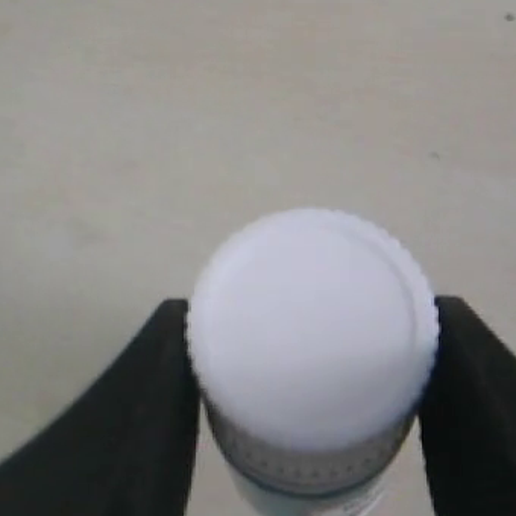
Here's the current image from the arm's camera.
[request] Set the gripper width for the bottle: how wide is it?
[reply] A gripper closing on the bottle needs an opening of about 3.2 centimeters.
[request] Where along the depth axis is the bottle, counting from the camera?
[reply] The camera sees the bottle at a depth of 9.6 centimeters.
